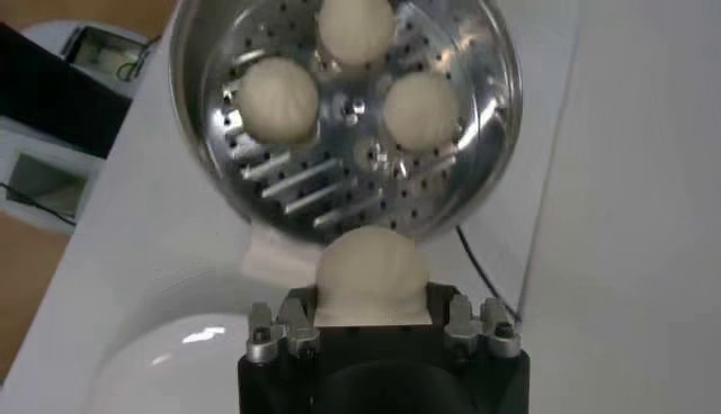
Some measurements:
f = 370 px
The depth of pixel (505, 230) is 54.7 cm.
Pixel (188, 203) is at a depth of 48.2 cm.
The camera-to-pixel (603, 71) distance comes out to 54.5 cm.
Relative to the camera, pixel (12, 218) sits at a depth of 110.8 cm.
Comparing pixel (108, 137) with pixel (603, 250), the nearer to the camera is pixel (603, 250).
